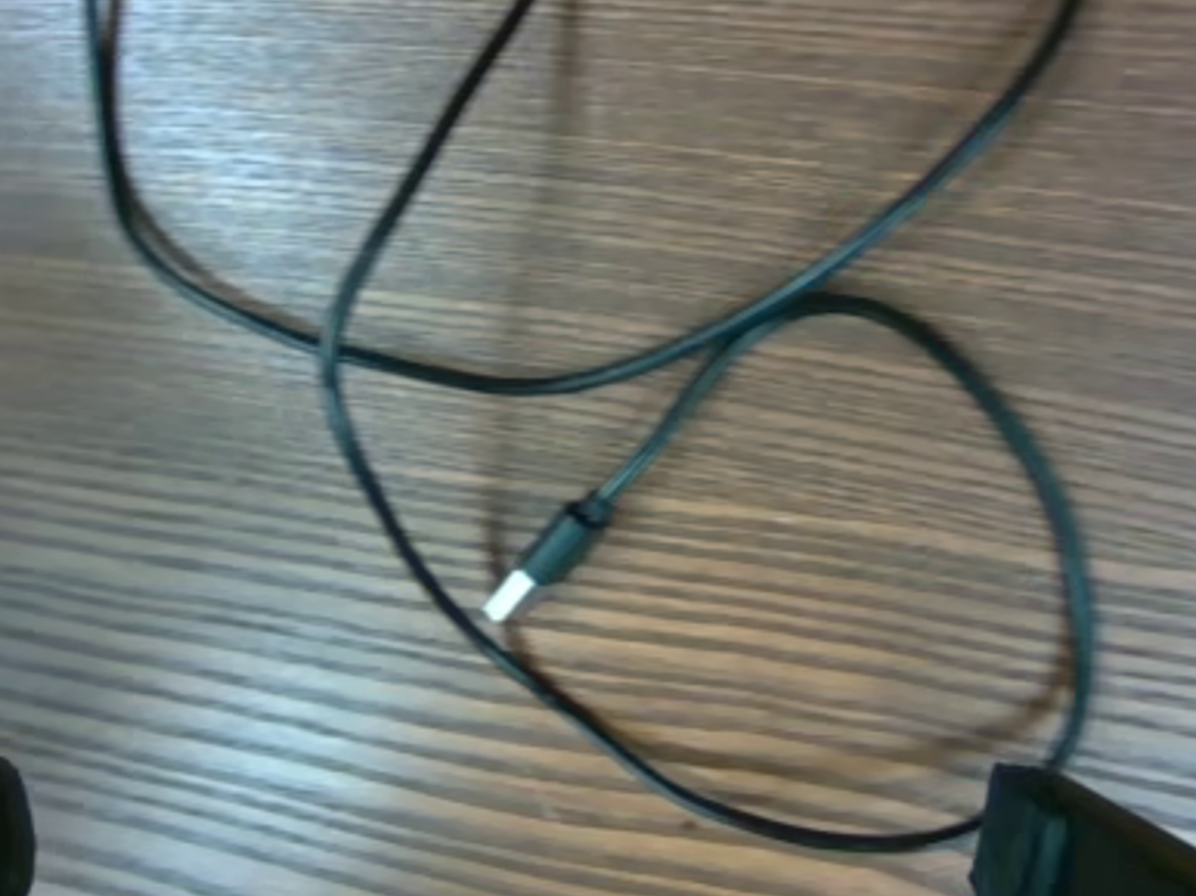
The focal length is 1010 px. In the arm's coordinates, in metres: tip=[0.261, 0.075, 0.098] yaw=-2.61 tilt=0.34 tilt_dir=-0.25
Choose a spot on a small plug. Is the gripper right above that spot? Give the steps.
Small plug: pixel (568, 541)
Where the gripper would land: (657, 523)
Gap right in the image: about -0.016 m
Gap up in the image: about -0.001 m
Image right, in the arm's axes = (cos(yaw), sin(yaw)) = (cos(-2.61), sin(-2.61)) = (-0.862, -0.507)
Image up, in the arm's axes = (-sin(yaw), cos(yaw)) = (0.507, -0.862)
Move = gap right * image right + gap up * image up = -0.016 * (-0.862, -0.507) + (-0.001) * (0.507, -0.862) = (0.013, 0.009) m
Goal = tip + move = (0.261, 0.075) + (0.013, 0.009) = (0.274, 0.084) m
Length of the move = sqrt(0.013^2 + 0.009^2) = 0.016 m
Lined up (within 0.02 m)? 0.016 < 0.02, so yes
